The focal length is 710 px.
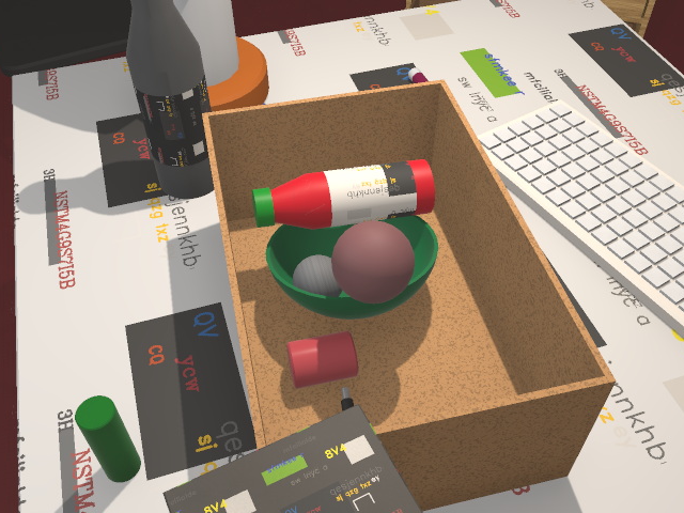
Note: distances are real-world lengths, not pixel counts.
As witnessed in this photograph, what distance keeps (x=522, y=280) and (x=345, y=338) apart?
0.132 m

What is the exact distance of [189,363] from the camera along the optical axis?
1.794ft

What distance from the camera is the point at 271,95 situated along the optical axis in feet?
2.557

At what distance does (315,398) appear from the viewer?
1.712 feet

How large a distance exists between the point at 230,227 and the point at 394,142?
0.165 m

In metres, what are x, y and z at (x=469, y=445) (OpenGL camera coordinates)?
(0.074, -0.109, -0.410)

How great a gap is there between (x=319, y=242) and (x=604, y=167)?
0.942 ft

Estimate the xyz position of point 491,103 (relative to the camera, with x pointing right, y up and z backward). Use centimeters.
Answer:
(16.1, 16.6, -76.7)

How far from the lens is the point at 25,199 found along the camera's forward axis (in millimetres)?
672

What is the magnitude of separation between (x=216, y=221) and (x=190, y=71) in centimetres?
13.8

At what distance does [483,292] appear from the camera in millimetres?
572

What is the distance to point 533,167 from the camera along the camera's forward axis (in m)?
0.674

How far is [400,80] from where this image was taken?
0.797 meters

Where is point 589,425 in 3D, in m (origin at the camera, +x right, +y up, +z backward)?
(0.150, -0.103, -0.429)

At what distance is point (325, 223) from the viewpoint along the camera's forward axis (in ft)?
1.817

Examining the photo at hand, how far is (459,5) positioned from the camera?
90.7 centimetres

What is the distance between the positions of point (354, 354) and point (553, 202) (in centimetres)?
25.4

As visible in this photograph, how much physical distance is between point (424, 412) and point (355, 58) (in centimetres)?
46.8
